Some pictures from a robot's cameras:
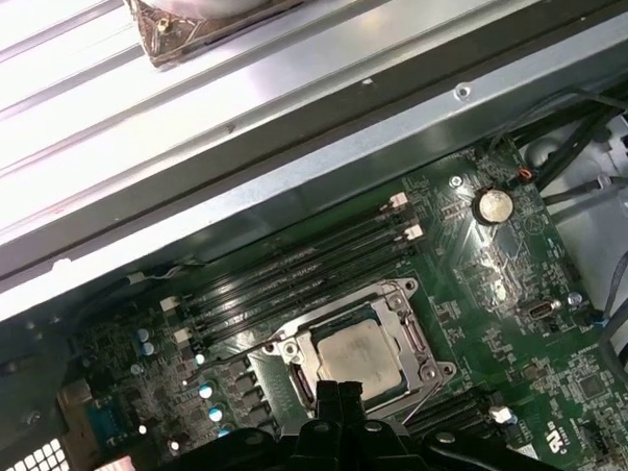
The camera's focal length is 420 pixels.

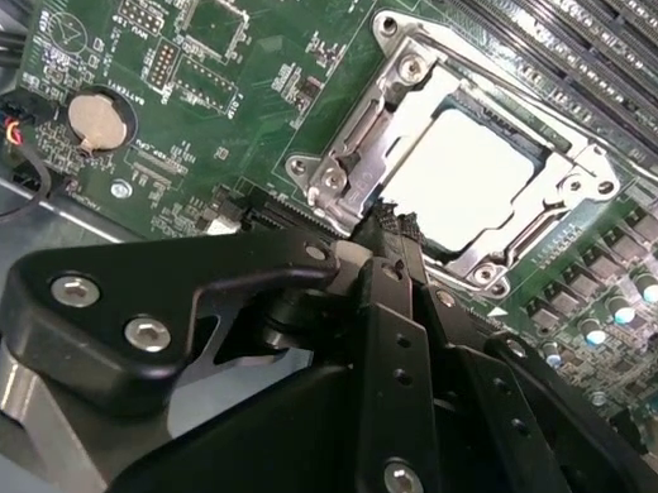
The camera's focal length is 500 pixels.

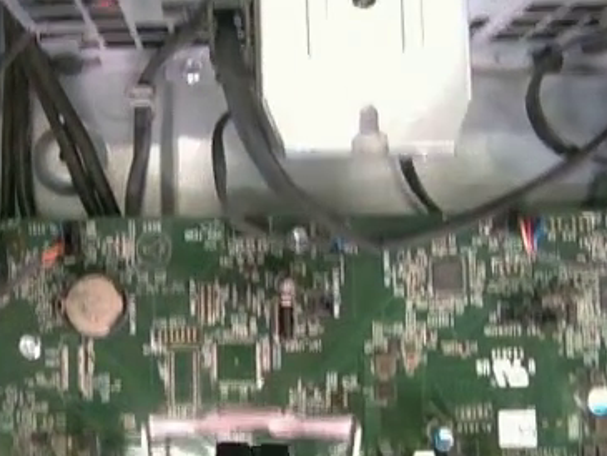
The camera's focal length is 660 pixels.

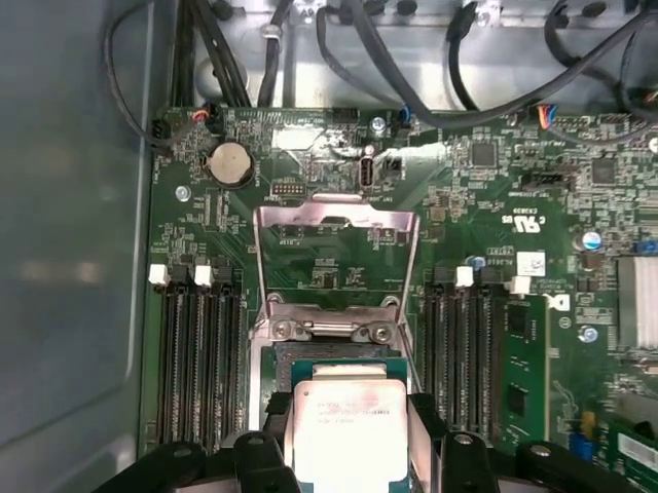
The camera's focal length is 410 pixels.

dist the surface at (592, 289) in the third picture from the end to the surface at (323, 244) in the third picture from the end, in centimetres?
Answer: roughly 12.6 centimeters
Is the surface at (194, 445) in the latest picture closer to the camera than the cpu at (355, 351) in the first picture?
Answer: yep
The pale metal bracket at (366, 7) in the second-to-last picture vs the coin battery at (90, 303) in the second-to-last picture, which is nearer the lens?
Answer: the pale metal bracket
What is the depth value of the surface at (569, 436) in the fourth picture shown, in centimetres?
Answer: roughly 18.7 centimeters
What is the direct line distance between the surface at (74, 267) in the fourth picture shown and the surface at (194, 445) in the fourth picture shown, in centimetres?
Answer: roughly 8.2 centimeters
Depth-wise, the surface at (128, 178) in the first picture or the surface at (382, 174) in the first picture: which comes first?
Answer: the surface at (382, 174) in the first picture
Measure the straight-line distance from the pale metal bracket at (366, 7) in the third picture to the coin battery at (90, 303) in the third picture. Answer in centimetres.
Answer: roughly 13.2 centimeters
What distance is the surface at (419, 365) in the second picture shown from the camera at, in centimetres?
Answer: roughly 8.7 centimeters
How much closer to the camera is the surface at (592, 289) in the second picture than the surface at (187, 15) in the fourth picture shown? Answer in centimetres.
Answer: 3.0 centimeters
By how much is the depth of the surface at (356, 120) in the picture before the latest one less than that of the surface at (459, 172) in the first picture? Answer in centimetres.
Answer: 10.2 centimeters
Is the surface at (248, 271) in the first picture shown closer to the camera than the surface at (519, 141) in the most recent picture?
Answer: nope
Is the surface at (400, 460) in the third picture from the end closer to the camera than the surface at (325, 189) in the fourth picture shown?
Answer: yep
